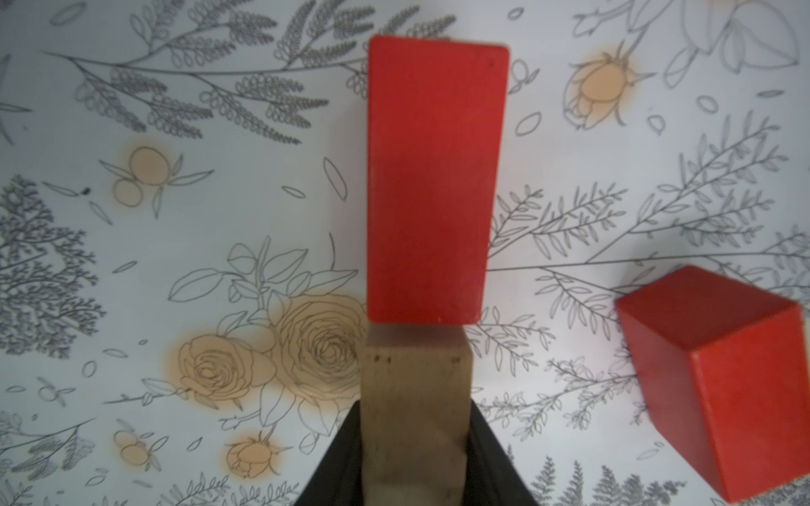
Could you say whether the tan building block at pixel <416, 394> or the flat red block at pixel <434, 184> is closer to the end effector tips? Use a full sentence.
Comparing distances from the fingertips to the tan building block at pixel <416, 394> and to the flat red block at pixel <434, 184>, the shorter one belongs to the tan building block.
